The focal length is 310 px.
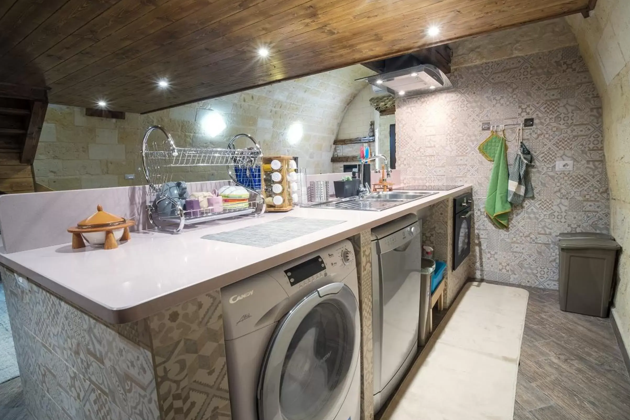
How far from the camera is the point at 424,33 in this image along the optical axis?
7.31ft

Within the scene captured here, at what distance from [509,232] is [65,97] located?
511cm

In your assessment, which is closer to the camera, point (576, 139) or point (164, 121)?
point (576, 139)

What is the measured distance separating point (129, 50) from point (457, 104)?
2996 millimetres

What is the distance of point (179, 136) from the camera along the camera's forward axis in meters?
4.91

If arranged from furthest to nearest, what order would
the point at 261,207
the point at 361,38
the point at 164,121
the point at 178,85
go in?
the point at 164,121, the point at 178,85, the point at 361,38, the point at 261,207

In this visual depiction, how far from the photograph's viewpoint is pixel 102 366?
81cm

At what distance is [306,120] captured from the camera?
6.25 metres

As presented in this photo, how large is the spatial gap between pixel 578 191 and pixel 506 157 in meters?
0.66

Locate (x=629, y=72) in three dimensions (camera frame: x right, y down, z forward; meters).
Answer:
(1.65, -0.72, 1.46)

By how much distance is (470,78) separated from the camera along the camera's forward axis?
2.92 metres

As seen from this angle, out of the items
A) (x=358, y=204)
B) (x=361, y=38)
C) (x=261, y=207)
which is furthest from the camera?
(x=361, y=38)

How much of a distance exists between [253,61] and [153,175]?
6.33ft

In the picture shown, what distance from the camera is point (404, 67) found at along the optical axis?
2739mm

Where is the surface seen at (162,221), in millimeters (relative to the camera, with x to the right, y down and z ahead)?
(-637, 50, 1368)

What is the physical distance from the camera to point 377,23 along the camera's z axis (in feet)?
6.96

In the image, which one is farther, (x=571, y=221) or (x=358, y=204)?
(x=571, y=221)

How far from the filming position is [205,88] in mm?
3877

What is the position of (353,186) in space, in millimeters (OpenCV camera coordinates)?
(316, -183, 2407)

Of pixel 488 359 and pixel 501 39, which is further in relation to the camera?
pixel 501 39

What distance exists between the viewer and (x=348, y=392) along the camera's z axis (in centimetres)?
117

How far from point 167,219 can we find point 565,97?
10.4ft

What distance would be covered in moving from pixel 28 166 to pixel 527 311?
5.46m
